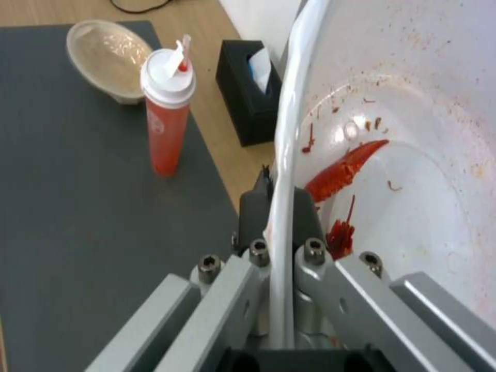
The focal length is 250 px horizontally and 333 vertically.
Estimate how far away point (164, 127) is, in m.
0.438
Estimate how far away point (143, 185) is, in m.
0.519
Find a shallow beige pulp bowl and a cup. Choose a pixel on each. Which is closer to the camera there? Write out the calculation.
Shallow beige pulp bowl: pixel (109, 55), depth ≈ 59.2 cm
Cup: pixel (168, 94), depth ≈ 39.6 cm
Compare the depths: 39.6 < 59.2
Closer to the camera: cup
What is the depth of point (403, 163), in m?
0.171
